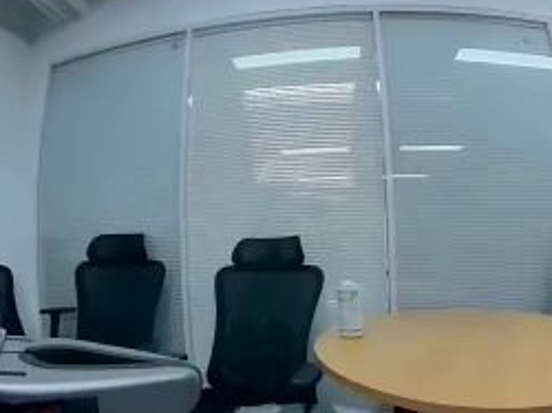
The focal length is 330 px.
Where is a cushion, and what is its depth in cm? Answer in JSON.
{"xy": [255, 252], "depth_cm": 157.8}
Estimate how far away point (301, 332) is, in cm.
140.4
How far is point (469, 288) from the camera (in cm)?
161.4
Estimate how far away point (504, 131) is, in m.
1.60
